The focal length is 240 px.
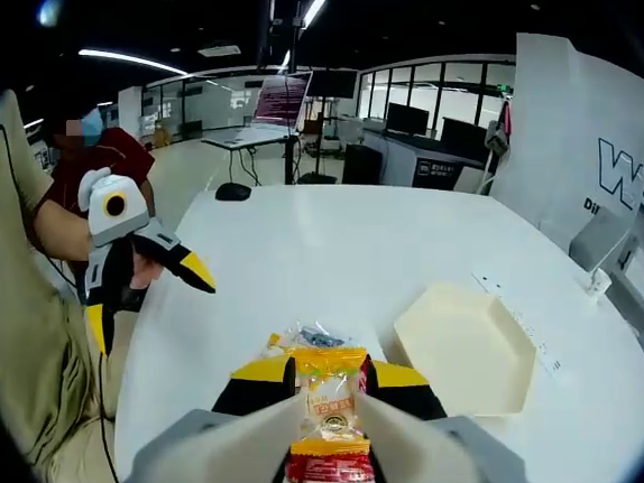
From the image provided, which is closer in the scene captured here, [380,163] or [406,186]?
[406,186]

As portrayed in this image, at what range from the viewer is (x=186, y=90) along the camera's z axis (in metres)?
3.872

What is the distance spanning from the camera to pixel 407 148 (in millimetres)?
2025

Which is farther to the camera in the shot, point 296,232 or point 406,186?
point 406,186

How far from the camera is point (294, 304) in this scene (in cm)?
30.3

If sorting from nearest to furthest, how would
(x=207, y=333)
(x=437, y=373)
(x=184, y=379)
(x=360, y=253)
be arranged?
1. (x=184, y=379)
2. (x=437, y=373)
3. (x=207, y=333)
4. (x=360, y=253)

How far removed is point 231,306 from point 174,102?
590.8 centimetres

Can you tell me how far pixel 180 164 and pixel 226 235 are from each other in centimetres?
402.3

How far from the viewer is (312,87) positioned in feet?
7.164

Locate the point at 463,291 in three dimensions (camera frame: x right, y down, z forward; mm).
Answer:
(209, 72, 298)

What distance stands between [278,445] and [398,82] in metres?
5.681

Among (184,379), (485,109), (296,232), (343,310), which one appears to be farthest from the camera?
(485,109)

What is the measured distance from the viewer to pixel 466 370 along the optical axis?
8.42 inches

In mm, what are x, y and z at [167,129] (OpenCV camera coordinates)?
(-3572, -2661, 4183)

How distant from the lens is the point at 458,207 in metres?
0.675

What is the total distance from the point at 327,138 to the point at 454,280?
438.5 centimetres

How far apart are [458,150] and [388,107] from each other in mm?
945

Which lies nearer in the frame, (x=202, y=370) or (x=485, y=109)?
(x=202, y=370)

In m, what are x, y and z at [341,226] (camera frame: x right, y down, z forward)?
(0.041, -0.030, 0.489)

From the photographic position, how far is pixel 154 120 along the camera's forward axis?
3.953 meters

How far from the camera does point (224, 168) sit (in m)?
3.229

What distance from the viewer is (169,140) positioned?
4334mm

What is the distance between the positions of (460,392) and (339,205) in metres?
0.478
